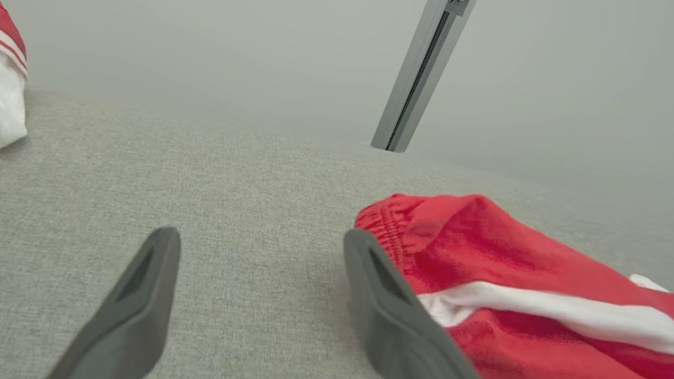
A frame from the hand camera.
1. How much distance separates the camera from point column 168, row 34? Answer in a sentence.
From where the picture was taken, point column 168, row 34 is about 62.9 centimetres away.
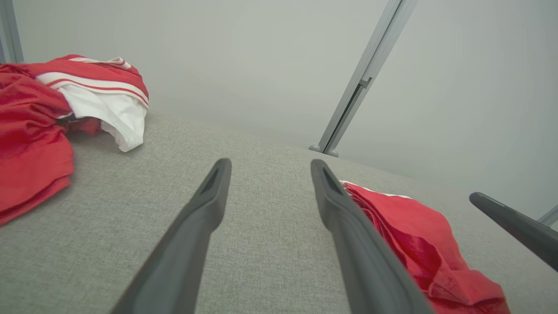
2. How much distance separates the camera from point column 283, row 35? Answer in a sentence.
From where the picture was taken, point column 283, row 35 is about 57.3 centimetres away.
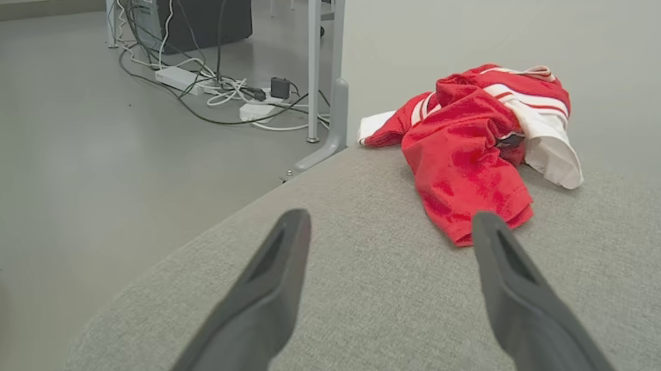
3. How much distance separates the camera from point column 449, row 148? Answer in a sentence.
From where the picture was taken, point column 449, row 148 is about 33.2 centimetres away.
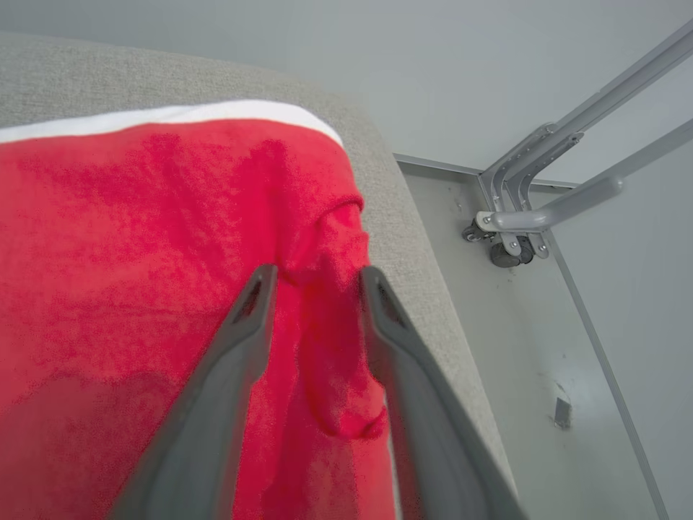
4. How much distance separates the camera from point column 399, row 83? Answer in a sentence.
From where the picture was taken, point column 399, row 83 is about 56.3 centimetres away.
